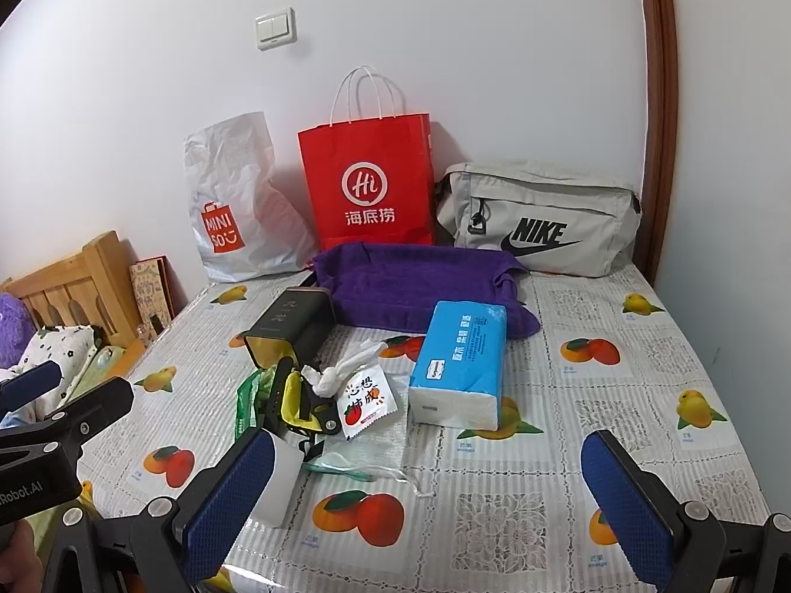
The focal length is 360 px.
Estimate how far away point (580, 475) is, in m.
0.301
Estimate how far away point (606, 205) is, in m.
0.559
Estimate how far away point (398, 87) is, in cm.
60.8
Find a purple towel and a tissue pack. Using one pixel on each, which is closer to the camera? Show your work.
Purple towel: pixel (379, 286), depth ≈ 60.7 cm
Tissue pack: pixel (458, 371), depth ≈ 35.1 cm
Comparison: 35.1 < 60.7
Closer: tissue pack
